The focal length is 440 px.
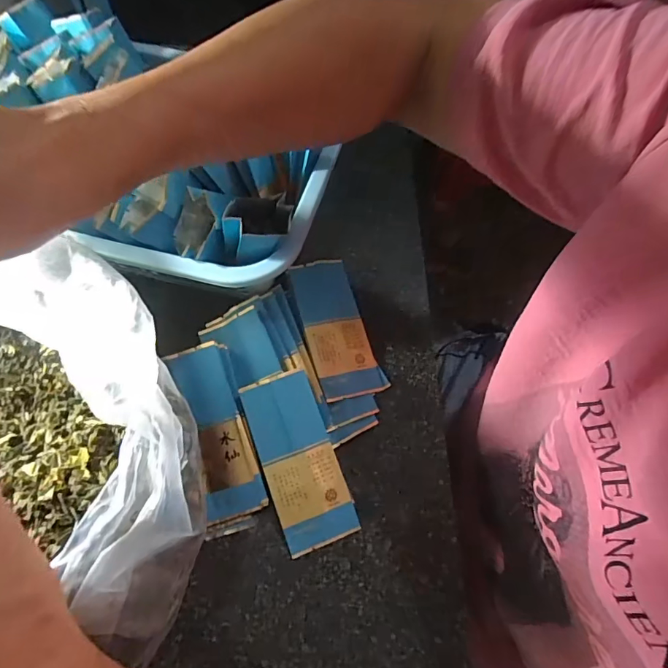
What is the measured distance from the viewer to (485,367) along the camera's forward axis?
493mm

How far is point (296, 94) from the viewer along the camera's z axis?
0.230 meters

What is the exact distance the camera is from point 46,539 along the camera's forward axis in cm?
21.5

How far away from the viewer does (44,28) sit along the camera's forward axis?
0.428 m

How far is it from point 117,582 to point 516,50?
0.334 meters

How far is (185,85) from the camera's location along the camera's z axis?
0.193 m

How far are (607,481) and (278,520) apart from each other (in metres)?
0.220

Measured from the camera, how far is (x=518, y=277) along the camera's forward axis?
0.554 metres

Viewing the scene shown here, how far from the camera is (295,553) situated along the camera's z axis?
1.060 feet

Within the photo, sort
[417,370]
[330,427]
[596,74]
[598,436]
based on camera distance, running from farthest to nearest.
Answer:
[417,370] → [330,427] → [598,436] → [596,74]

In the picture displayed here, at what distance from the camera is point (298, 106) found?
9.21 inches

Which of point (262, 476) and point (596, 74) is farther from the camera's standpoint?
point (262, 476)

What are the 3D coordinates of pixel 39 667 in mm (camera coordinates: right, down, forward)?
(-115, 130, 174)

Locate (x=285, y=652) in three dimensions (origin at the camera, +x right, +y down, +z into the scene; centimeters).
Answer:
(-3.2, 21.0, 29.4)

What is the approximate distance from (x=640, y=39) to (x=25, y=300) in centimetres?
36.4

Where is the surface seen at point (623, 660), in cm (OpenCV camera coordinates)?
(14.8, 16.7, 22.6)

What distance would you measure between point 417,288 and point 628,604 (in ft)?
0.942

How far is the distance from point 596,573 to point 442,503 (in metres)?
0.118

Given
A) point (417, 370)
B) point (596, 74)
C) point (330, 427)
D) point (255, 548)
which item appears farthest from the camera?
point (417, 370)

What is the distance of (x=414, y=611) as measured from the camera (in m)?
0.307

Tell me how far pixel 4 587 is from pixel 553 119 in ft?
1.084

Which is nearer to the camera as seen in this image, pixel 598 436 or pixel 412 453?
pixel 598 436

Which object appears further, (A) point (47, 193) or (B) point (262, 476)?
(B) point (262, 476)
